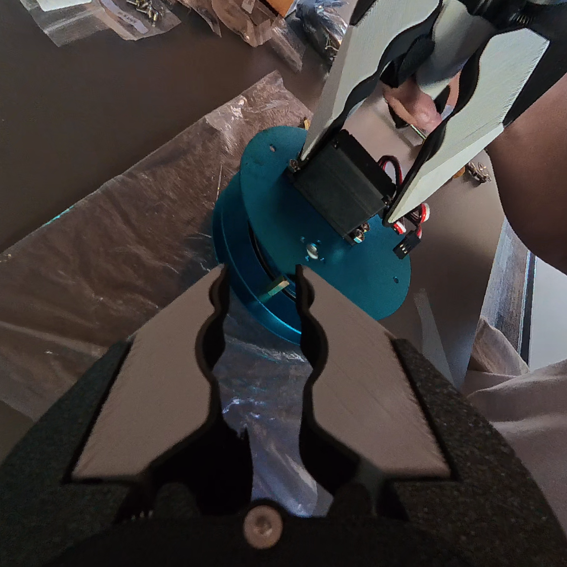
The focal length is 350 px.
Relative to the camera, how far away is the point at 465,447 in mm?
67

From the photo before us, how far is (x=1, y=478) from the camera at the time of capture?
0.188ft

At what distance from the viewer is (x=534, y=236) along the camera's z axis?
1.188 feet

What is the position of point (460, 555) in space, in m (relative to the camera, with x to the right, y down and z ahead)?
(0.025, 0.038, 0.048)

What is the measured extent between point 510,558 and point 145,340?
8.5 centimetres

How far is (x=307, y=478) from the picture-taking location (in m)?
0.17

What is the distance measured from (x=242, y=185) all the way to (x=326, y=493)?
15.8cm

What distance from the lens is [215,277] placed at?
0.397 ft

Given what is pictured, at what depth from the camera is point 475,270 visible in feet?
1.32

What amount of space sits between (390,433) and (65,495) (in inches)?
2.36

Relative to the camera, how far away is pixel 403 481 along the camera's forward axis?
61 mm

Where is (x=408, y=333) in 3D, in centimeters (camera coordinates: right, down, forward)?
(9.6, 4.0, 27.5)

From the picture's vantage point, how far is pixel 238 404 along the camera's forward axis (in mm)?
166

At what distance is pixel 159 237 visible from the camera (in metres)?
0.18

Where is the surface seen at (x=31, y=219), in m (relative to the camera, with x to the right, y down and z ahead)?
(-0.110, -0.027, 0.147)
